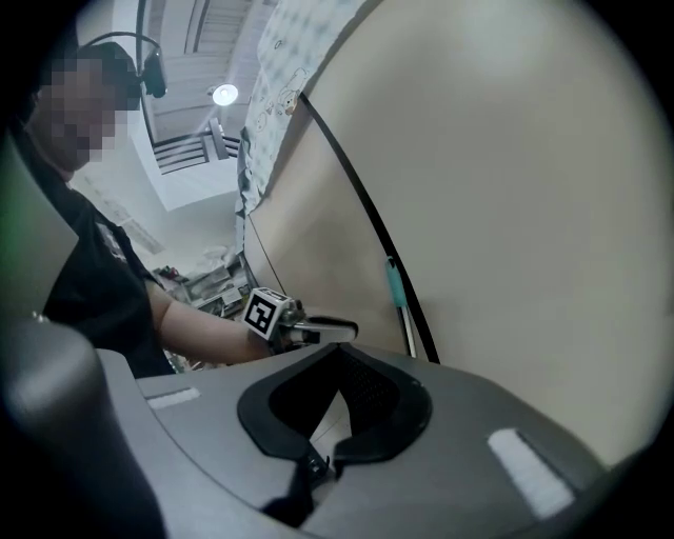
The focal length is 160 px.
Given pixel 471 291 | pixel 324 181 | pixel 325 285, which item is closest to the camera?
pixel 471 291

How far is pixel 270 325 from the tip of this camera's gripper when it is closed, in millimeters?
164

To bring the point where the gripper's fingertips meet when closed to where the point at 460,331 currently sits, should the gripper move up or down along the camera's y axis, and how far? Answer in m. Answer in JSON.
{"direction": "down", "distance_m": 0.064}

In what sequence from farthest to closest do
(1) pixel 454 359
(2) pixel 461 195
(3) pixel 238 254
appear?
(3) pixel 238 254 → (1) pixel 454 359 → (2) pixel 461 195

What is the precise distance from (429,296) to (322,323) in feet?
0.642

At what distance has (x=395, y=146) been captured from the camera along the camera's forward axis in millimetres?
193

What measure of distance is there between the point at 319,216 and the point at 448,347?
439 millimetres

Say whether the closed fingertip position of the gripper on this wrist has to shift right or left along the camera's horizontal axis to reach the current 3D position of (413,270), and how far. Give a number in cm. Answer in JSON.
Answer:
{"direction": "right", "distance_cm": 14.0}

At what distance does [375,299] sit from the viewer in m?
0.391

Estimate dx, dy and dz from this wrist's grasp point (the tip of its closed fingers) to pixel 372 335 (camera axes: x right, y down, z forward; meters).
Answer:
(0.114, 0.162, 0.361)

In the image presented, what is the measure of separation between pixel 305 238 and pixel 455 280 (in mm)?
442

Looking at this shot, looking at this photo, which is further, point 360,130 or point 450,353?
point 450,353

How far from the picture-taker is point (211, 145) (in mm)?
1727

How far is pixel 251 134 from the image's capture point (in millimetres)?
507

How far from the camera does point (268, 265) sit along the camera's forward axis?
3.439 ft

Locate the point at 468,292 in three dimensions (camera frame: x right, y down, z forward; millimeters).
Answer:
(201, 39, 203)

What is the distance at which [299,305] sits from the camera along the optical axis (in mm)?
302

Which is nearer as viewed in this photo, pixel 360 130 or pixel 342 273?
pixel 360 130

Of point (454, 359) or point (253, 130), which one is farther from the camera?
point (253, 130)

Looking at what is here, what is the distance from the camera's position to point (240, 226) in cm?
127.6

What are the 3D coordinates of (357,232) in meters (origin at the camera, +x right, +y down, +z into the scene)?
(0.043, -0.076, 0.345)

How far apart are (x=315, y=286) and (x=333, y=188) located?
0.387 metres

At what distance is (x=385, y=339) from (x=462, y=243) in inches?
13.39

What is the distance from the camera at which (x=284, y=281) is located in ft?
2.979

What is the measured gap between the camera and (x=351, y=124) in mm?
219

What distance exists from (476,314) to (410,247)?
0.157 meters

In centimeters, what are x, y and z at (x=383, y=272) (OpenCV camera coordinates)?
(9.9, 1.2, 33.4)
